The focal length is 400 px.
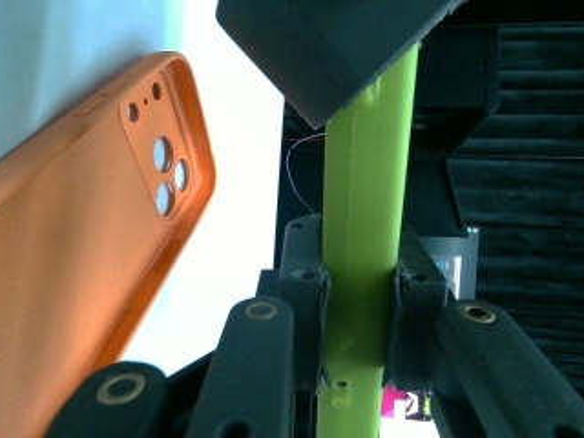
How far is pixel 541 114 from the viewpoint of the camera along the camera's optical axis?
1.704m

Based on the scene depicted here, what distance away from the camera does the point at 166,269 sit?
0.564 feet

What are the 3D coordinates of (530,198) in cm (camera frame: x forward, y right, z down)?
(168.6, 104.0, -9.2)

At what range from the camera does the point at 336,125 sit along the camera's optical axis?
0.230ft

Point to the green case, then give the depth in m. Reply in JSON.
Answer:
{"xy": [364, 183], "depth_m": 0.073}

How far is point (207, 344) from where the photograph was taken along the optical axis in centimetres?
25.0

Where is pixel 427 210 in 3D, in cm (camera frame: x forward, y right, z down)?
(141.6, 49.2, -3.0)

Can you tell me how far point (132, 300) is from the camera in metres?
0.160

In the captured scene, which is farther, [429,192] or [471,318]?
[429,192]

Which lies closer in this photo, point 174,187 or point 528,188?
point 174,187

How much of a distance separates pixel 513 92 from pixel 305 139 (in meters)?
0.968

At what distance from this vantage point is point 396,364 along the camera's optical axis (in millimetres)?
78

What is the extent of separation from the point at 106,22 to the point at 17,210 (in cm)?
7.6

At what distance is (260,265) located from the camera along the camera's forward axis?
361 mm

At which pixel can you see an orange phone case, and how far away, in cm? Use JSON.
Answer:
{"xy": [55, 274], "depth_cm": 12.3}

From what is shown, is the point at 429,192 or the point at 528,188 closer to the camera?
the point at 429,192

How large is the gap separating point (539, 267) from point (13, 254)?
6.374ft

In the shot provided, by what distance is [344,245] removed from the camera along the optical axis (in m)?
0.078

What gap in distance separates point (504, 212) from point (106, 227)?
184.6 cm
